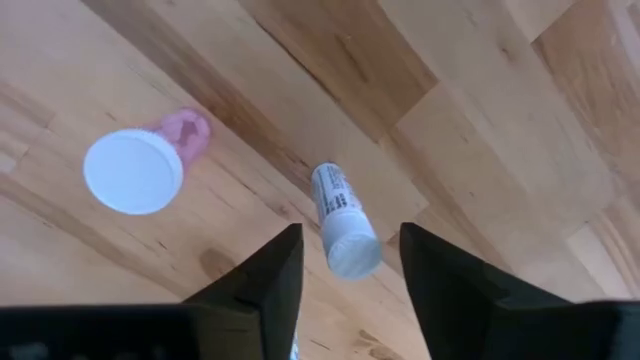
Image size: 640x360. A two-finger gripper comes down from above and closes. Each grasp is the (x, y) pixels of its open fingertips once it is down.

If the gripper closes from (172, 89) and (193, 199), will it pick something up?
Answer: Yes

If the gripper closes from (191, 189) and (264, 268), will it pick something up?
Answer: No

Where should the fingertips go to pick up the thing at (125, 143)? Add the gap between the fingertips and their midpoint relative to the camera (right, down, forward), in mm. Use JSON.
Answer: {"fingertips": [[112, 97], [210, 193]], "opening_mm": 49, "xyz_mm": [-62, -12, 123]}

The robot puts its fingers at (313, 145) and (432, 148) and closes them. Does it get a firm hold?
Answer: No

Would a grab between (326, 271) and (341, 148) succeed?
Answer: Yes

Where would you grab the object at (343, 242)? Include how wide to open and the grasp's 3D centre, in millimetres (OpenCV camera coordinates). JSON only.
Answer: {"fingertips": [[292, 232], [386, 197]], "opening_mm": 41, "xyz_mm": [5, 14, 132]}

